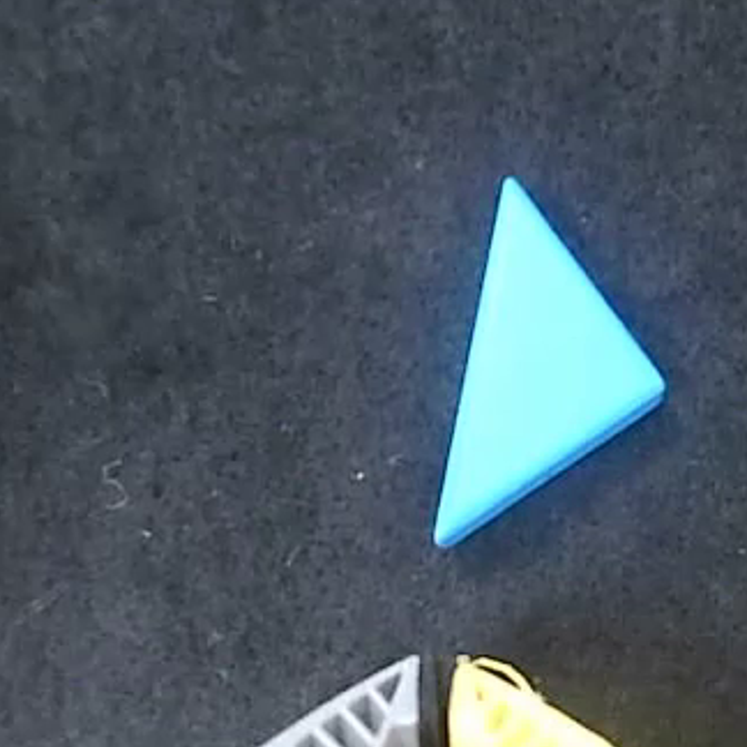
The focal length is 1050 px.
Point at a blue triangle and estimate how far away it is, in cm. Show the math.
Location: (540, 372)
Opposite edges: (467, 360), (662, 398)
Size in the image = √((662 - 467)² + (398 - 360)²) = 199 px
Actual size ≈ 2.4 cm
Depth = focal length × actual size / size in the image = 1050 × 2.4 / 199 = 12.7 cm
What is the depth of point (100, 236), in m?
0.142
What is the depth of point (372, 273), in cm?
13.8
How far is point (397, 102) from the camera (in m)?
0.140
